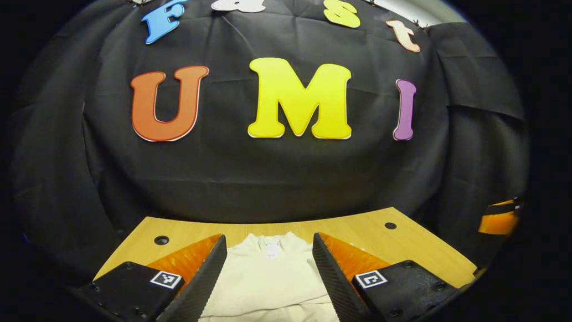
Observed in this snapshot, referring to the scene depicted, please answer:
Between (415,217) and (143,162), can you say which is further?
(415,217)

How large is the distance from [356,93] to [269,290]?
67.8 centimetres

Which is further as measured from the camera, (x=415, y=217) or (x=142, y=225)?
(x=415, y=217)

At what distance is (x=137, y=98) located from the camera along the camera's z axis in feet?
1.392

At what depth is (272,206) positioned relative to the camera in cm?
59.2

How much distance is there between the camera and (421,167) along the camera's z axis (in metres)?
0.684

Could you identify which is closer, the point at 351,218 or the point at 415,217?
the point at 351,218

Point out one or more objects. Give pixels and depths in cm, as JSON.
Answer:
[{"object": "cream-white garment", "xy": [267, 286], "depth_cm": 26.9}, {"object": "wooden table", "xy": [357, 231], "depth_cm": 52.9}]

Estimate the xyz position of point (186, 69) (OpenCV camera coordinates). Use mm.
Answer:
(-324, -348, 447)

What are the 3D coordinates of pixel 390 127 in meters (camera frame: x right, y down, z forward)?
(0.410, -0.149, 0.595)

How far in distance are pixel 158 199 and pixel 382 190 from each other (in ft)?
2.992

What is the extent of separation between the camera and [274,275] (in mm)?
305

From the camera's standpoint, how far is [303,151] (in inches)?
21.92

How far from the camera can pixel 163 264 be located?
72 mm

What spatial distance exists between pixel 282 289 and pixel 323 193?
1.351ft

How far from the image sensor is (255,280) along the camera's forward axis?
0.927 ft

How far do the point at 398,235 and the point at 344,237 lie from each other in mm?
209

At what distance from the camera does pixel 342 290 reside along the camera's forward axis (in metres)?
0.068
